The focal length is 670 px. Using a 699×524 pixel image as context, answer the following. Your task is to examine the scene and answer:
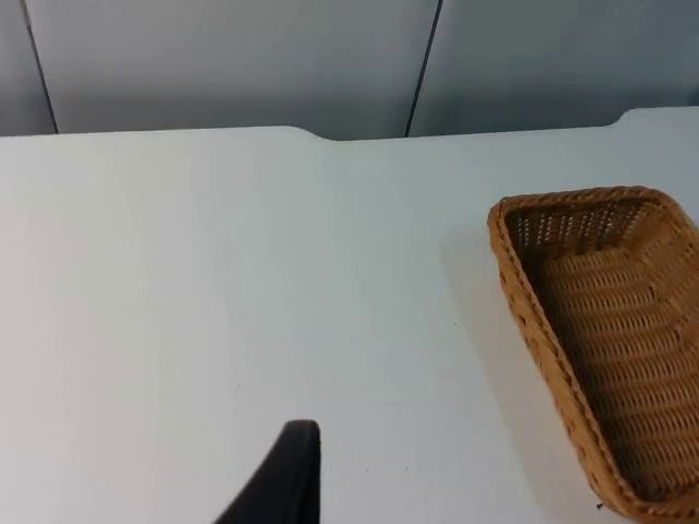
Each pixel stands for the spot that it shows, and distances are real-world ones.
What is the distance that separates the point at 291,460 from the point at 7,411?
1.563 feet

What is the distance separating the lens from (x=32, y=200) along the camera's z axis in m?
0.63

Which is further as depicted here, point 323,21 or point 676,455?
point 323,21

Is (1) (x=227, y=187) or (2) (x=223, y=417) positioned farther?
(1) (x=227, y=187)

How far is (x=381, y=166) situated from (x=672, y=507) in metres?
0.42

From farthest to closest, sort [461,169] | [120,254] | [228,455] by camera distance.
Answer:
[461,169] > [120,254] > [228,455]

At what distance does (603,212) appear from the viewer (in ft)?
2.08

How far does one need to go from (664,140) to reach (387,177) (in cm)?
35.5

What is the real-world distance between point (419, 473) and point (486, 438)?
64 mm

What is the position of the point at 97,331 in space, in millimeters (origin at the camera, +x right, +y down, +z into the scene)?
(-208, 47, 549)

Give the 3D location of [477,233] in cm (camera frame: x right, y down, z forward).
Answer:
(12.5, -4.1, 67.2)

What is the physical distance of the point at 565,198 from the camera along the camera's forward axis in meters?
0.62

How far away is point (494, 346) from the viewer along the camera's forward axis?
0.59 metres

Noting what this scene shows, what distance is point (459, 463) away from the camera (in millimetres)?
517

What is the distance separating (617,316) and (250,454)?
349 millimetres

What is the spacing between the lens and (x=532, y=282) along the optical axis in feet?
2.06

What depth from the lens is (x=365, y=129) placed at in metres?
0.81

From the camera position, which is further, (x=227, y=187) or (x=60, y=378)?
(x=227, y=187)

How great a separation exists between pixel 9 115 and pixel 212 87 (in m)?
0.21

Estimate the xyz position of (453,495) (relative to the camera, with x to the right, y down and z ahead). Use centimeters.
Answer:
(7.5, 16.5, 50.1)

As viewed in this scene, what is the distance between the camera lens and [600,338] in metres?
0.59

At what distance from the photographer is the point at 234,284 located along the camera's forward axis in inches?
23.44

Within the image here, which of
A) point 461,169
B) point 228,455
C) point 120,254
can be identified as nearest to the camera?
point 228,455
